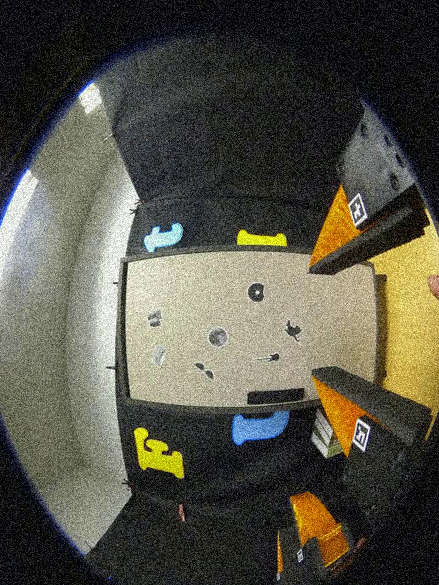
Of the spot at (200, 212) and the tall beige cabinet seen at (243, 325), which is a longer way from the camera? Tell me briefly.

The spot at (200, 212), by depth.

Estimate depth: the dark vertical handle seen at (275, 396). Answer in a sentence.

That's 358 mm.

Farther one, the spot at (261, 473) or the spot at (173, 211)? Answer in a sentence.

The spot at (173, 211) is further away.

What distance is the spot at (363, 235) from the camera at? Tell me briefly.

68 mm from the camera.

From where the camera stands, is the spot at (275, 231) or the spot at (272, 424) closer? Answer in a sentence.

It's the spot at (272, 424).

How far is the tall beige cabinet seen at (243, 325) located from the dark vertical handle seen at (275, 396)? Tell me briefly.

Just about 177 mm.

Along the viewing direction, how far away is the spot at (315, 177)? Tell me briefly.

Somewhere near 904 mm.

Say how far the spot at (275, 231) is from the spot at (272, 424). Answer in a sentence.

It comes to 1050 mm.

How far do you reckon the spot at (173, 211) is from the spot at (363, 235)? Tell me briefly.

Approximately 1297 mm.

